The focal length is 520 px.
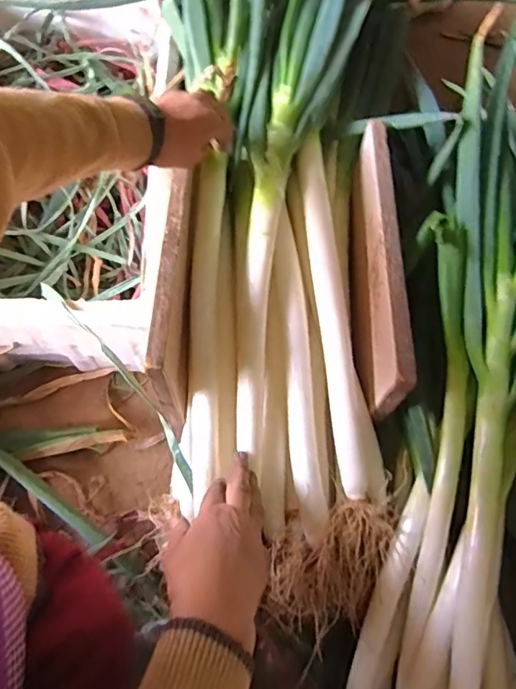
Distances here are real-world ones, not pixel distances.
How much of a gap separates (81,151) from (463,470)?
44.2 cm

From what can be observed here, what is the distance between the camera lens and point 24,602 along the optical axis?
368 mm

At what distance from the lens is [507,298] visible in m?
0.522

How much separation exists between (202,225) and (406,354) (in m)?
0.257

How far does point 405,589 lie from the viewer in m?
0.511

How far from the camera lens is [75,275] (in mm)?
687

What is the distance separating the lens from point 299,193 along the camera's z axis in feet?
1.883

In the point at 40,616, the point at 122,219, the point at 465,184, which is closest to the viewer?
the point at 40,616

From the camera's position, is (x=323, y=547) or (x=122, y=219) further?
(x=122, y=219)

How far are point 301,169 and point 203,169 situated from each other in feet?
0.369

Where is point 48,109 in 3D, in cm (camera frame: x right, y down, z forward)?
(-14.8, -16.6, 34.4)

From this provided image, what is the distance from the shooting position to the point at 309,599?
0.510 metres

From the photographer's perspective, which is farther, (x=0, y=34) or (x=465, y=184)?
(x=0, y=34)

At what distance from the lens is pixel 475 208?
0.574 m

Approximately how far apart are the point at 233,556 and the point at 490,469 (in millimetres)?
261

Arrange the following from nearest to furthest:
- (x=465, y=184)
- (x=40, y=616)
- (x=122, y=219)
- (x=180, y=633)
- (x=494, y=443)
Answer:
(x=180, y=633) < (x=40, y=616) < (x=494, y=443) < (x=465, y=184) < (x=122, y=219)

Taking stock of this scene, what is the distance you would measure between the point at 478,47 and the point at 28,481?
0.778m

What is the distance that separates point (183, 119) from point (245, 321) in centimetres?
20.9

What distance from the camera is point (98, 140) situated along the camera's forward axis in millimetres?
384

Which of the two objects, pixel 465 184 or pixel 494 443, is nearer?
pixel 494 443

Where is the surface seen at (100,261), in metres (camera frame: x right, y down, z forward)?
(-0.210, -0.112, 0.675)

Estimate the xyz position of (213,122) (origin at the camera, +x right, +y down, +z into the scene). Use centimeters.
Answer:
(-4.4, -21.7, 48.5)

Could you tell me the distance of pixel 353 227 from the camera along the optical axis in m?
0.634
